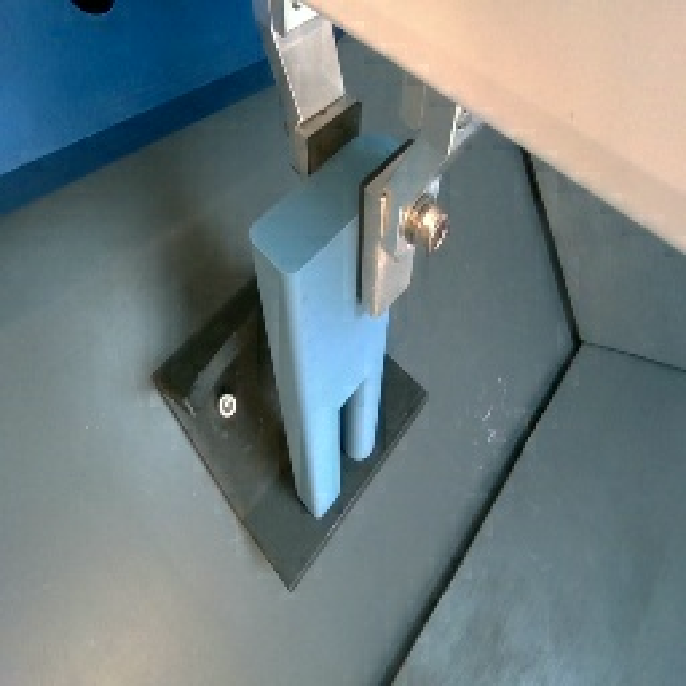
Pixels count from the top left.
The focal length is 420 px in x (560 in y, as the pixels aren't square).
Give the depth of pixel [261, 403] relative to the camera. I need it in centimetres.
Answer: Depth: 23.5 cm.
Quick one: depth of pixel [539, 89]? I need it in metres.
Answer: Maybe 0.066 m.
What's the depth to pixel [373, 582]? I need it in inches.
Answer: It's 11.4 in away.
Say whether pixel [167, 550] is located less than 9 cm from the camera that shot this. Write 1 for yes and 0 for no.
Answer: 0
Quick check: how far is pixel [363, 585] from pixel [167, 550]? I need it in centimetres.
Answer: 13.4 cm or so.
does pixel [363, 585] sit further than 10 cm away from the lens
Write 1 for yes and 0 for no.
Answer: 1
